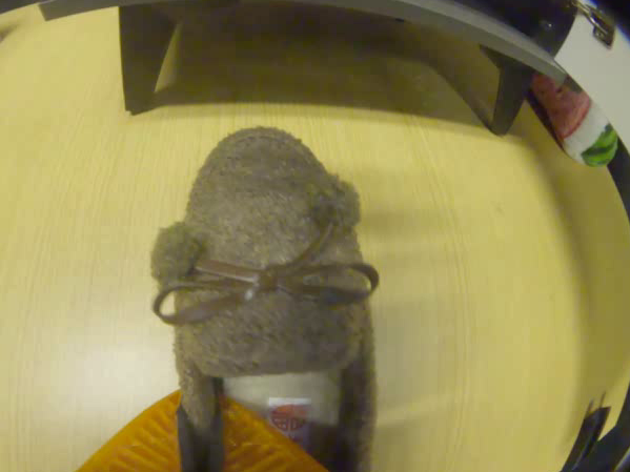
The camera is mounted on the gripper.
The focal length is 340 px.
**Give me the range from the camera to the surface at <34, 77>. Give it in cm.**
It's roughly 21.7 cm from the lens.

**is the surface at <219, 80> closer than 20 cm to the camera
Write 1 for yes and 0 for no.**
0

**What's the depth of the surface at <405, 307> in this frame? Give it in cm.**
It's 19.4 cm away.

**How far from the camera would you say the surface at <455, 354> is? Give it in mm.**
The depth is 191 mm.

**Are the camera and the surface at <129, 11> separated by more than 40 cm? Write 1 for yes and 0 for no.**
0

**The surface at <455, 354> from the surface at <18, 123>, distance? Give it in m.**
roughly 0.376 m

